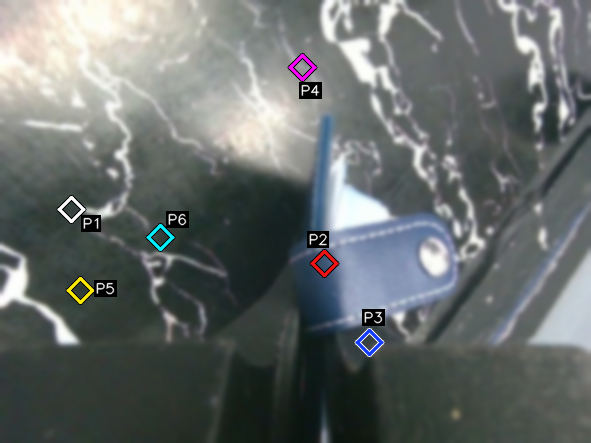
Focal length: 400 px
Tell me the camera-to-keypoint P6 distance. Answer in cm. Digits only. 18.0
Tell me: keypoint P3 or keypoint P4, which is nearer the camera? keypoint P3
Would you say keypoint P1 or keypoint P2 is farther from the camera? keypoint P1
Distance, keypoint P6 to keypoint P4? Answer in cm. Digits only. 10.8
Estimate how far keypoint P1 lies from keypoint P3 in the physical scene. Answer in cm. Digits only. 13.5
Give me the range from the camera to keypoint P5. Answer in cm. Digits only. 16.7
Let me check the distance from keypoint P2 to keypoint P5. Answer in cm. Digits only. 12.5
